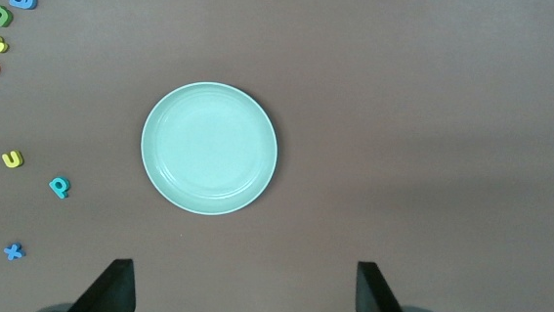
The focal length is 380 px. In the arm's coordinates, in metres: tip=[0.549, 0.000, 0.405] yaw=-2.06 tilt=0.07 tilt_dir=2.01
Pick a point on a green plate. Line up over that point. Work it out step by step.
Green plate: pixel (208, 148)
Spot straight below the gripper: (274, 126)
Offset right in the image ~ -0.099 m
Offset up in the image ~ -0.030 m
Image right, in the arm's axes = (cos(yaw), sin(yaw)) = (cos(-2.06), sin(-2.06)) = (-0.470, -0.883)
Image up, in the arm's axes = (-sin(yaw), cos(yaw)) = (0.883, -0.470)
Move = offset right * image right + offset up * image up = -0.099 * (-0.470, -0.883) + (-0.030) * (0.883, -0.470) = (0.020, 0.102) m
New position = tip + move = (0.549, 0.000) + (0.020, 0.102) = (0.569, 0.102) m
Distance to move = sqrt(0.020**2 + 0.102**2) = 0.104 m
Lined up already (within 0.02 m)? 0.104 >= 0.02, so no
